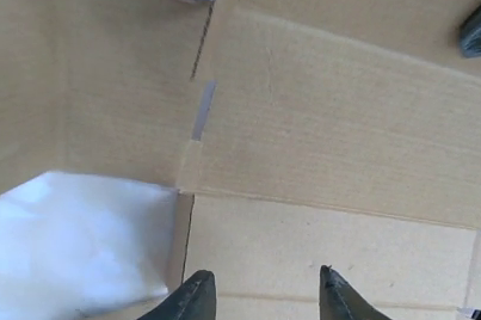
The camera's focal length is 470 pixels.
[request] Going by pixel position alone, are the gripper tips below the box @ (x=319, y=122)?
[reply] yes
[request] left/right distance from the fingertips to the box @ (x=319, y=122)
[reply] right: 23 mm
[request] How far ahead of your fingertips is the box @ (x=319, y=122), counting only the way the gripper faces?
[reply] 82 mm
